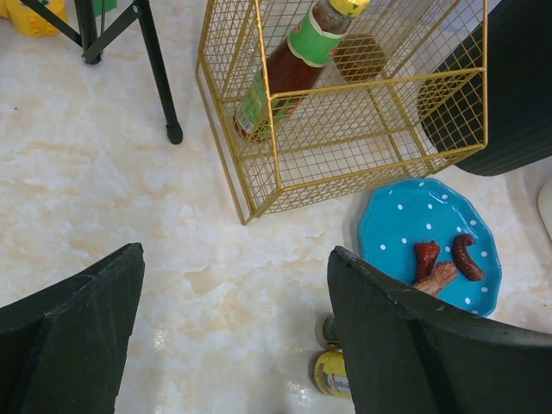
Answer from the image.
<question>If the camera wanted to lean toward the blue plate @ 417,213, which way would it lean, right or left?</question>
<answer>Right</answer>
<question>In the picture, is moving to the blue plate @ 417,213 from the centre a move away from or towards the right edge?</question>
<answer>Towards</answer>
